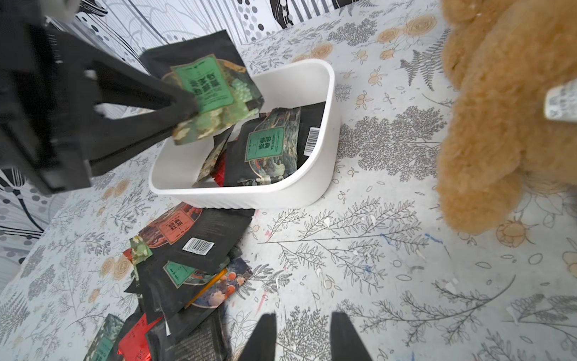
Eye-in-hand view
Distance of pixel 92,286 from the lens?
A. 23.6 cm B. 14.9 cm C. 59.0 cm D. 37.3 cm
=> D
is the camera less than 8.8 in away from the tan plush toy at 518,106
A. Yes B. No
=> A
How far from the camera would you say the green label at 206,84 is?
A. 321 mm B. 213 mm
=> B
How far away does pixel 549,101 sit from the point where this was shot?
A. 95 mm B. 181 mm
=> A
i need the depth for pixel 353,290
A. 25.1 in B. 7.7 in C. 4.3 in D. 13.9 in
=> B
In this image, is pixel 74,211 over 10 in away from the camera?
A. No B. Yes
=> B
